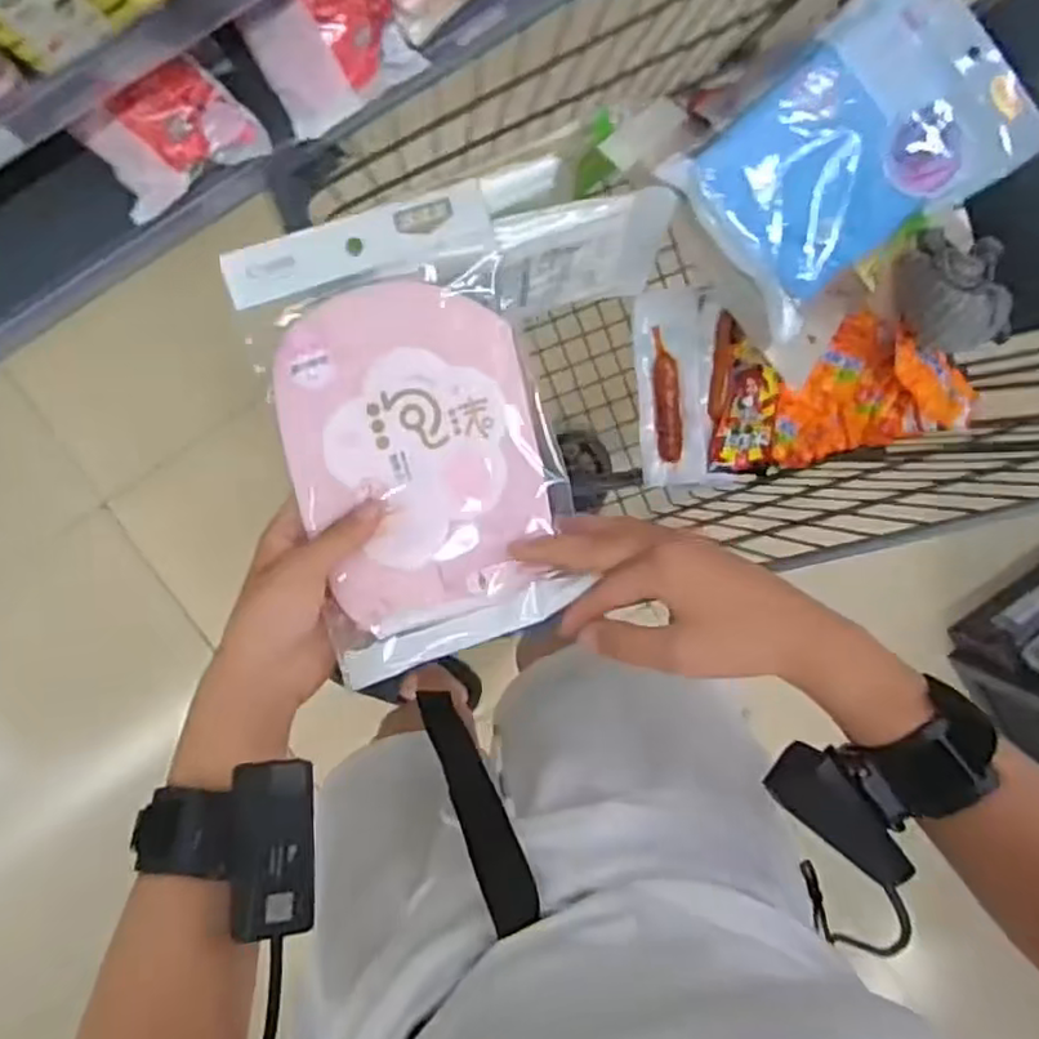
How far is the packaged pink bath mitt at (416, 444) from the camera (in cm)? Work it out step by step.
Endpoints: (348, 216), (477, 646)
Physical size ≈ 23.1 cm
Apparent size = sqrt((477 - 348)^2 + (646 - 216)^2) = 449 px
Focal length ≈ 810 px
Depth = focal length * physical size / apparent size = 810 * 23.1 / 449 = 41.7 cm
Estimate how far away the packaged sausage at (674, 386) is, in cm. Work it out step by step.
Endpoints: (674, 287), (674, 487)
Physical size ≈ 20.2 cm
Apparent size = 487 - 287 = 200 px
Depth = focal length * physical size / apparent size = 810 * 20.2 / 200 = 81.8 cm
